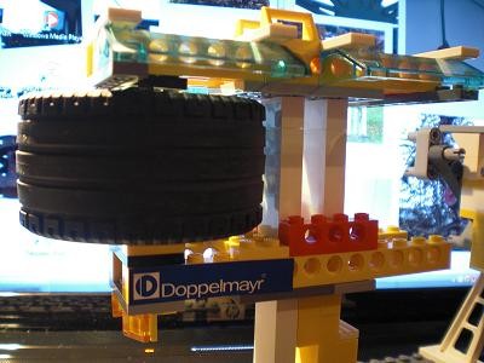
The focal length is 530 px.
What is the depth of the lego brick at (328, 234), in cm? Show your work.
Opposite edges: (278, 237), (378, 231)
Real size ≈ 3.1 cm
Size in the image = √((378 - 278)² + (237 - 231)²) = 100 px
Distance from the camera = focal length · real size / size in the image = 530 · 3.1 / 100 = 16.4 cm
